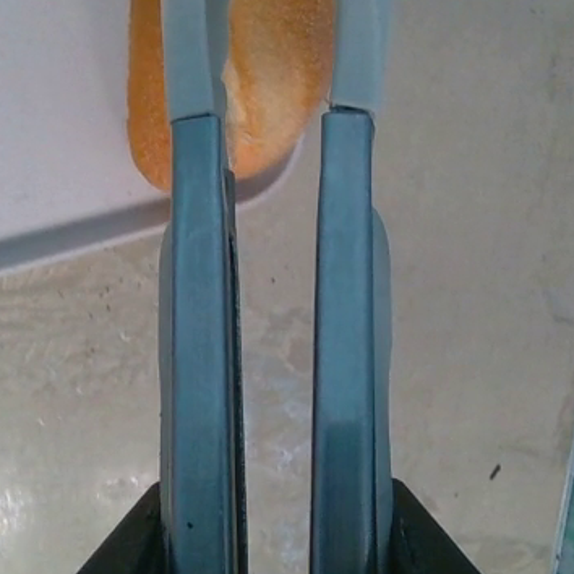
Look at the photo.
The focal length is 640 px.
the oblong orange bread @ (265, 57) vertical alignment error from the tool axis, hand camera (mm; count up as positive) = 52
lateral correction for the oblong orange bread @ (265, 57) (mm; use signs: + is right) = -4
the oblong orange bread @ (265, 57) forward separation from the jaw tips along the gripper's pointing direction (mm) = 102
